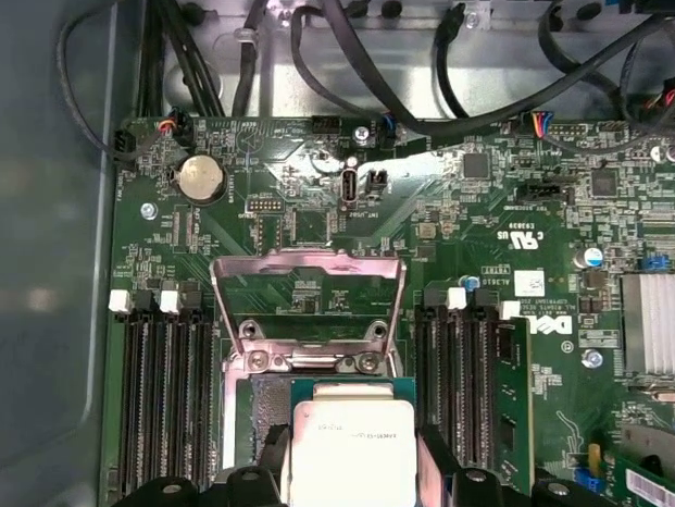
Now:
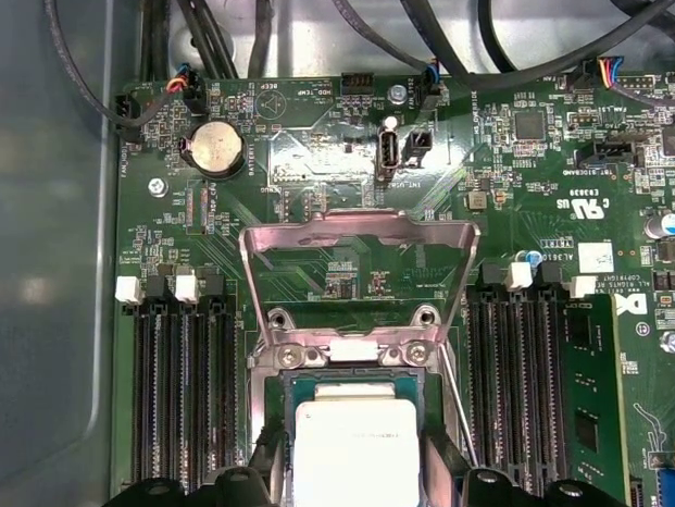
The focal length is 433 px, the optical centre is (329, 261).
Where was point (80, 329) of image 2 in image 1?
[78, 333]
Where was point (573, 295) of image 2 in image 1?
[501, 317]
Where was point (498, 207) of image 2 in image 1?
[445, 236]
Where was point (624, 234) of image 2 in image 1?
[555, 263]
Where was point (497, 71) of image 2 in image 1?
[451, 114]
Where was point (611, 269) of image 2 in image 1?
[542, 293]
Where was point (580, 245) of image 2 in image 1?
[516, 272]
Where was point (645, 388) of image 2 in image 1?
[566, 398]
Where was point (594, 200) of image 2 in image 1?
[529, 233]
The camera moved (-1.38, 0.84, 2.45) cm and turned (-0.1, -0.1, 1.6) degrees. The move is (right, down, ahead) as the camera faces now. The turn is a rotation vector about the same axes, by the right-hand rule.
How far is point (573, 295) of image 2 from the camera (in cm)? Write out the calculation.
Same point in image 1: (501, 317)
Lens distortion: small
Without the rotation = (501, 317) rotated by (0.1, 0.1, -1.6) degrees = (503, 311)
Parallax in x = 503 − 573 = -70 px
Pixels from centre = 503 − 329 = 174 px
Depth = (focal length × move right − pixels from centre × move ahead) ÷ parallax = (433 × (-1.38) − 174 × 2.45) ÷ (-70) = (-597.54 − 426.3) ÷ (-70) = -1023.84 ÷ (-70) = 14.6 cm
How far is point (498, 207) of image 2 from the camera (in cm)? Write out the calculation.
Same point in image 1: (445, 236)
Lens distortion: small
Without the rotation = (445, 236) rotated by (0.1, 0.1, -1.6) degrees = (445, 232)
Parallax in x = 445 − 498 = -53 px
Pixels from centre = 445 − 329 = 116 px
Depth = (focal length × move right − pixels from centre × move ahead) ÷ parallax = (433 × (-1.38) − 116 × 2.45) ÷ (-53) = (-597.54 − 284.2) ÷ (-53) = -881.74 ÷ (-53) = 16.6 cm
